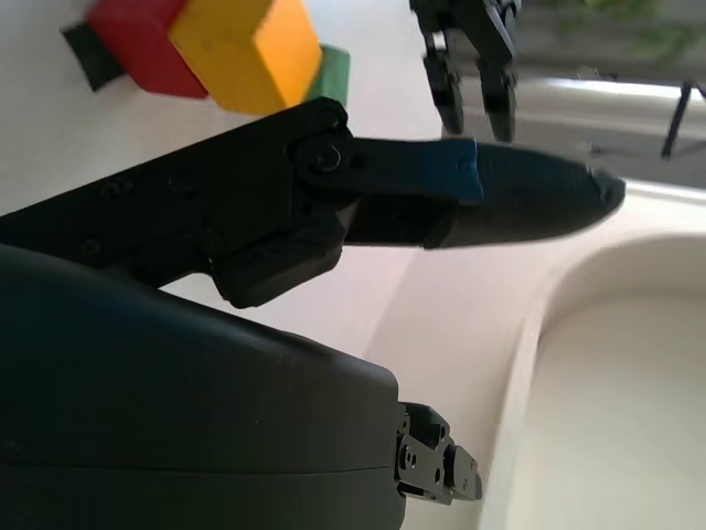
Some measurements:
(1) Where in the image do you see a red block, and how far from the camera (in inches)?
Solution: <145, 45>, 8.0 inches
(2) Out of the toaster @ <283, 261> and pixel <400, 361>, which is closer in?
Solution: I'd need a view that shows the toaster, and this one doesn't.
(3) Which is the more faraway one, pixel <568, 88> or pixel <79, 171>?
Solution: Pixel <568, 88>
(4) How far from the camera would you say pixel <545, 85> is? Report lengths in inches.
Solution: About 50.8 inches
